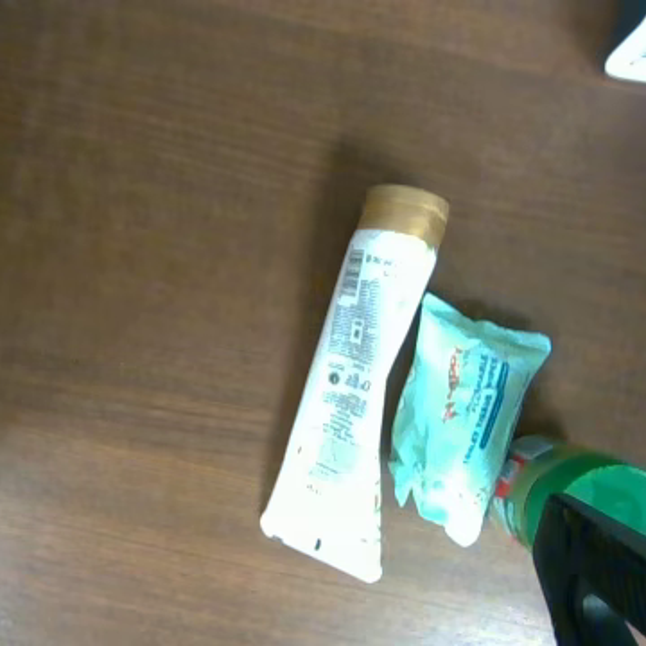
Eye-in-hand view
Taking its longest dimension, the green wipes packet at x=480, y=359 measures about 12 cm.
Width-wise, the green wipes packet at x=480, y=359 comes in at 6 cm.
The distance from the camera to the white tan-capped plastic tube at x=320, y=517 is 33 cm.
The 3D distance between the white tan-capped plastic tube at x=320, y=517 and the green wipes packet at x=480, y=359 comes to 12 cm.
